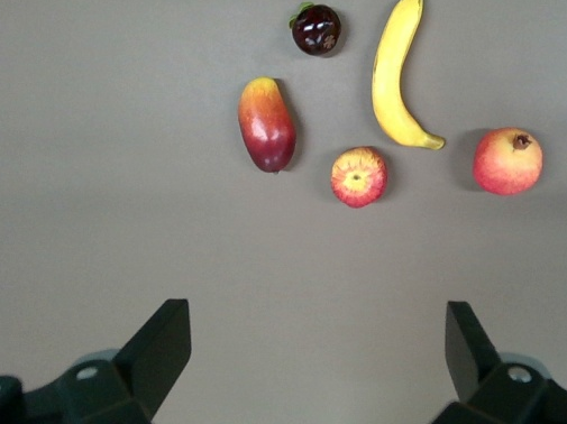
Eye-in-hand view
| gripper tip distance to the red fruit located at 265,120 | 39.9 cm. |
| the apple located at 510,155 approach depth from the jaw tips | 31.7 cm. |
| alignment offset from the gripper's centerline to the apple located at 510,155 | 19.1 cm right, then 3.9 cm up. |
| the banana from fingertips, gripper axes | 7.0 cm right, then 8.0 cm up, then 37.1 cm forward. |
